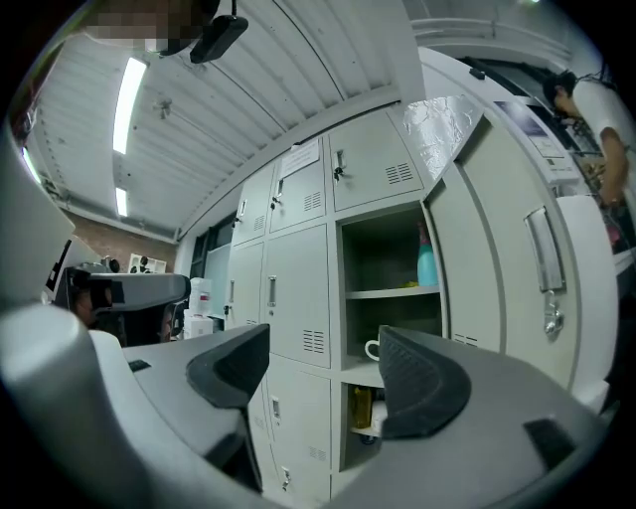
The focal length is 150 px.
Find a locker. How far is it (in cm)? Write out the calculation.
Position in the image: (296, 286)
Opposite edges: (293, 233), (296, 359)
Span in the image = √((296 − 293)² + (359 − 233)²) = 126 px
Actual span ≈ 41.2 cm
Distance = focal length × actual span / span in the image = 150 × 41.2 / 126 = 49.0 cm
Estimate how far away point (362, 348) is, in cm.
47.6
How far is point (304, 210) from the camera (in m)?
0.524
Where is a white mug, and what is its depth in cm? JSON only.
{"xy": [374, 342], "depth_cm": 36.4}
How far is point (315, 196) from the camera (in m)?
0.513
